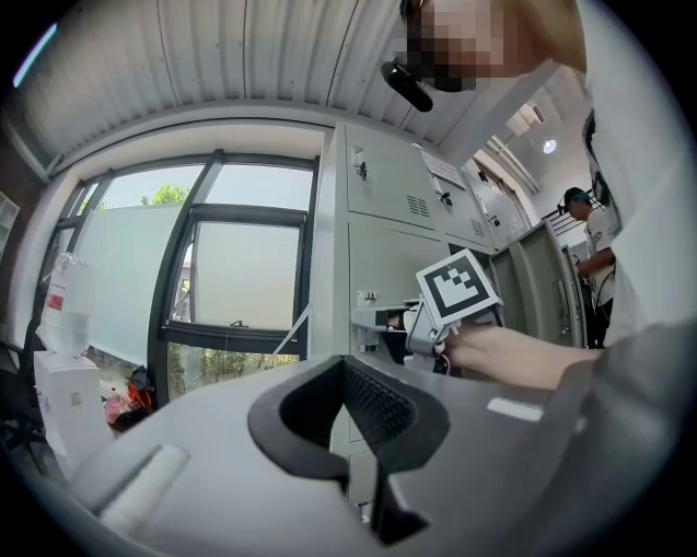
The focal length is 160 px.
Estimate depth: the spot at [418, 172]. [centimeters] 48.3 centimetres
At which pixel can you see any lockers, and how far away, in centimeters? [392, 186], 41.4 centimetres
